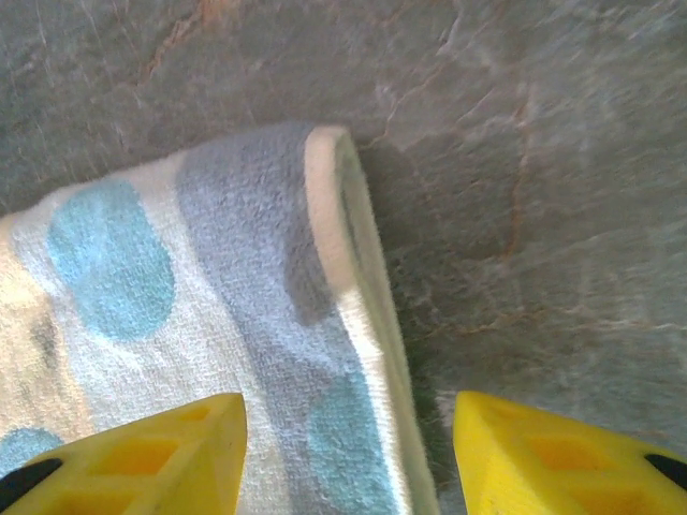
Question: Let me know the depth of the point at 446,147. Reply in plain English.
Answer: The camera is 4.1 in from the point at 446,147.

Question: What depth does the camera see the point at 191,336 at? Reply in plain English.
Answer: I'd estimate 4.4 in.

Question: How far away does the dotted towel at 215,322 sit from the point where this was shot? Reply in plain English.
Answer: Its depth is about 4.3 in.

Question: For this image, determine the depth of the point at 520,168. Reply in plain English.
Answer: I'd say 3.9 in.

